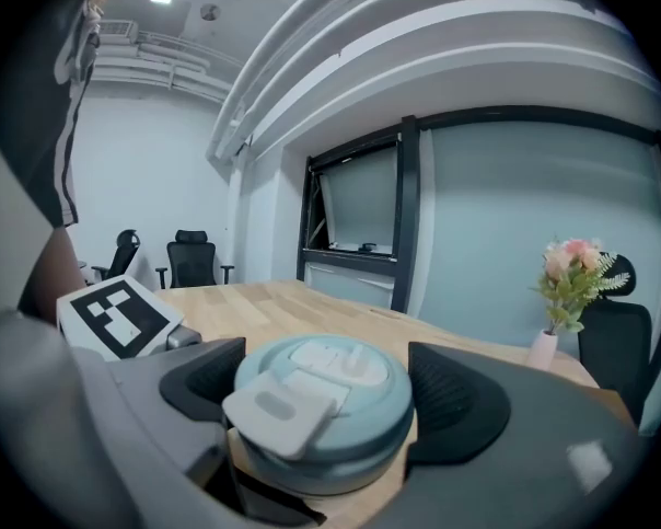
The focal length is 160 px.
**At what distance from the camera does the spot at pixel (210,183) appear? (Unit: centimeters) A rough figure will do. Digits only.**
164

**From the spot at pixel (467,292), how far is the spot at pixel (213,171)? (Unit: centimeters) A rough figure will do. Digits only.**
270

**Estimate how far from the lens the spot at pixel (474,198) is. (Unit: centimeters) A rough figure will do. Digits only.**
64

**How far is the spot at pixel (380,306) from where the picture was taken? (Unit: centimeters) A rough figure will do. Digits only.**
102

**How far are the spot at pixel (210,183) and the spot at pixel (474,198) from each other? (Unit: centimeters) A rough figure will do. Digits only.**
252

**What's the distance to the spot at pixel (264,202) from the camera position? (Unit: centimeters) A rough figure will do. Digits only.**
139

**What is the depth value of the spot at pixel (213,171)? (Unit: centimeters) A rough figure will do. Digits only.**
164

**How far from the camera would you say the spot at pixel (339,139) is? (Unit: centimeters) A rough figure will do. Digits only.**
106

